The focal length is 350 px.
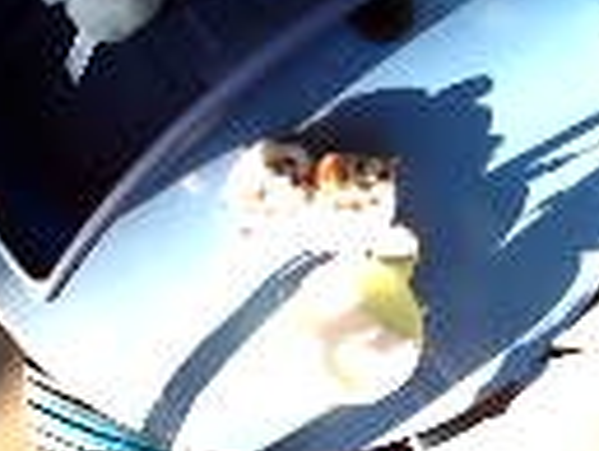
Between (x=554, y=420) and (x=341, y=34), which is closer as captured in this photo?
(x=341, y=34)

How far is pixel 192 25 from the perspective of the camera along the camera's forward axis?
0.965ft

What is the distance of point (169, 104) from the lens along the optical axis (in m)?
0.310

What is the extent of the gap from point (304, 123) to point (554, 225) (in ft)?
1.159

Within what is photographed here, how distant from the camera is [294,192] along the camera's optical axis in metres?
0.265

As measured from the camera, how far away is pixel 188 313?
0.367 m

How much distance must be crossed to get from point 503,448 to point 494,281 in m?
1.861

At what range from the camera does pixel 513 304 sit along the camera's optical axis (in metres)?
0.409

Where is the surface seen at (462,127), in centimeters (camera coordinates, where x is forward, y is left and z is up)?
(34.1, -16.9, 10.5)

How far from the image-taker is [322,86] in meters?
0.321

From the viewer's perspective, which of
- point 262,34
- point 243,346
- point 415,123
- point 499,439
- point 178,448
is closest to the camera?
point 262,34

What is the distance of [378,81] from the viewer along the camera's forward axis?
12.70 inches

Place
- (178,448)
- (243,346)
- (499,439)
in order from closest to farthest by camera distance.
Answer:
(243,346)
(178,448)
(499,439)

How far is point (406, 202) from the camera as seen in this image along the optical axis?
357 mm

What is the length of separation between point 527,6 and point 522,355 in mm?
492

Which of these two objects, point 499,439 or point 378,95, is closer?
point 378,95

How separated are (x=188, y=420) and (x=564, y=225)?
544 millimetres

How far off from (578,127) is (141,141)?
1.668ft

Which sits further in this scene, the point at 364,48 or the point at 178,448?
the point at 178,448

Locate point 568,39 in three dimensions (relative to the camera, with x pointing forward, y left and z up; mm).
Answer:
(318, -326, 243)

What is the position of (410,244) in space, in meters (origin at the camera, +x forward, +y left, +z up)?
(0.292, -0.093, -0.017)

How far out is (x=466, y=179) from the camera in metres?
0.357

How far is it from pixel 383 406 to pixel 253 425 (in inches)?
6.38
